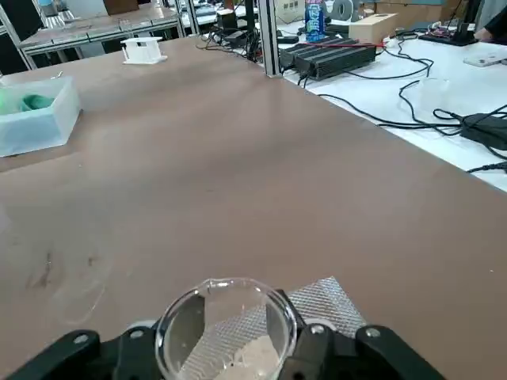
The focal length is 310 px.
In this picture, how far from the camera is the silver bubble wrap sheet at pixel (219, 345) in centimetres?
16.2 centimetres
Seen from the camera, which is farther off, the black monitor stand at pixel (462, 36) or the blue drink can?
the blue drink can
